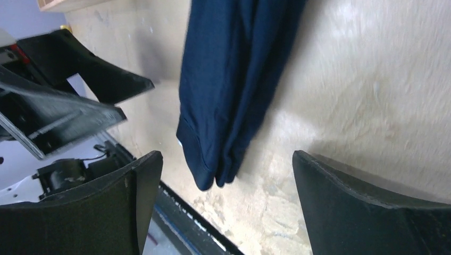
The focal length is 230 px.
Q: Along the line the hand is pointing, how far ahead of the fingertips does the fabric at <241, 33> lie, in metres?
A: 0.045
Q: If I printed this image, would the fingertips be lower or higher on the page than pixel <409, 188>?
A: higher
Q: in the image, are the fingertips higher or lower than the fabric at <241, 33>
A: lower
